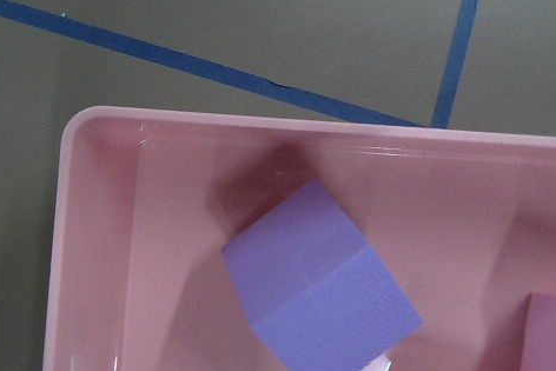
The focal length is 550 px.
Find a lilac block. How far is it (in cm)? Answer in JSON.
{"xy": [323, 300], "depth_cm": 23.9}
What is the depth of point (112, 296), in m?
0.276
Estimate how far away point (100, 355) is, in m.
0.263
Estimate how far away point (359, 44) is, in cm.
31.9
